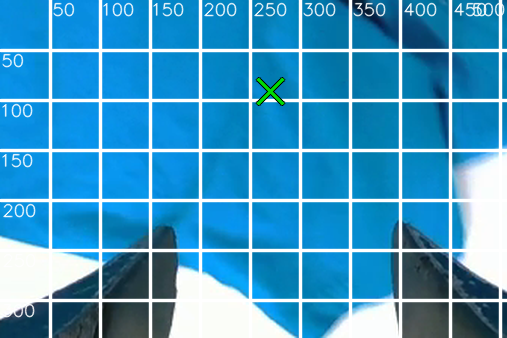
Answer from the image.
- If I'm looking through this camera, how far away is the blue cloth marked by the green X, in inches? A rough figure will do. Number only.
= 10
